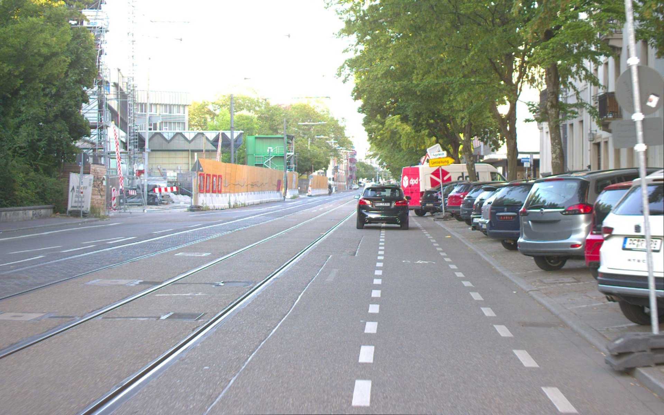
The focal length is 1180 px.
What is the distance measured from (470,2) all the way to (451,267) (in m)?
16.9

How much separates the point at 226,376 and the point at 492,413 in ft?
7.21

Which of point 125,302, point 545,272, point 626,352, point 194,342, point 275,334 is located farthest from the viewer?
point 545,272

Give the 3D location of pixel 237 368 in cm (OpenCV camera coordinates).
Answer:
(-73, 130, 944)

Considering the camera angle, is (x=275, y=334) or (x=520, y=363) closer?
(x=520, y=363)

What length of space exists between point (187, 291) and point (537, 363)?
6.84m

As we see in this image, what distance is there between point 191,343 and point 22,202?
40094mm

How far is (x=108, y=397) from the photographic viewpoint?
7965 mm

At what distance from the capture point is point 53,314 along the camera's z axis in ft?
42.0

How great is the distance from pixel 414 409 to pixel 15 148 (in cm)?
4372

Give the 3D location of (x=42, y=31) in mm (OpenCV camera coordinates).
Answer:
(-9723, -5762, 40025)

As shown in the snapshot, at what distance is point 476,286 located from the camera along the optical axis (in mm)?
17196

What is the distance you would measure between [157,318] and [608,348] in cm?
468

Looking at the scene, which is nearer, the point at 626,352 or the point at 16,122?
the point at 626,352

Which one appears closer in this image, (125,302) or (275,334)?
(275,334)

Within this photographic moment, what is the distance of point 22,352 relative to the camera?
10.2 metres

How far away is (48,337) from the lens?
11.2 meters

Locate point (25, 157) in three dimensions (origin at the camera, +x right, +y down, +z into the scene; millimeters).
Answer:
(-13191, -1980, 51313)

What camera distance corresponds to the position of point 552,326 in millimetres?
12600

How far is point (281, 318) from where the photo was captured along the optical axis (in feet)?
42.0

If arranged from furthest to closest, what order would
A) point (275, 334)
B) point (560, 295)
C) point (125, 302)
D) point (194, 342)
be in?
point (560, 295) > point (125, 302) > point (275, 334) > point (194, 342)

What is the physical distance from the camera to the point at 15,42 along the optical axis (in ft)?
132

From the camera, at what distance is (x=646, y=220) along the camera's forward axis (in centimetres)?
1127
